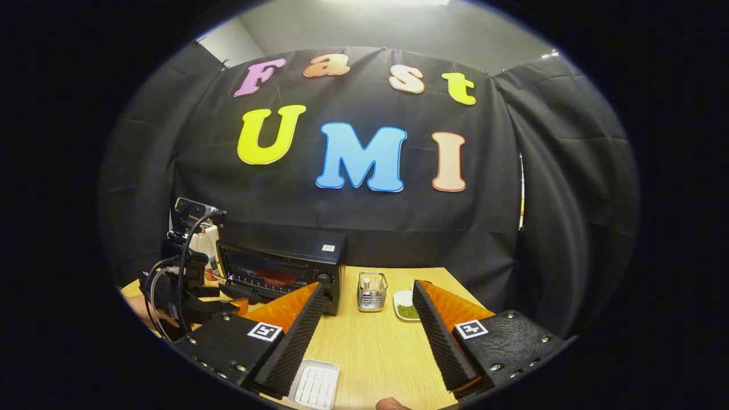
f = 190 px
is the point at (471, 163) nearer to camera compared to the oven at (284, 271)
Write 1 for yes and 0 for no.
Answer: 0
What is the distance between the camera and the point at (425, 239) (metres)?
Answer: Looks like 0.705 metres.
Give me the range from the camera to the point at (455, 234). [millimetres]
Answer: That's 703 millimetres.
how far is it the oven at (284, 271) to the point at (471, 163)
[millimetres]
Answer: Roughly 819 millimetres.
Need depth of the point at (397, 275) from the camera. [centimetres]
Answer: 64.9 centimetres or so.
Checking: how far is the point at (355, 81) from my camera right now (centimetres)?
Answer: That's 64.1 centimetres.
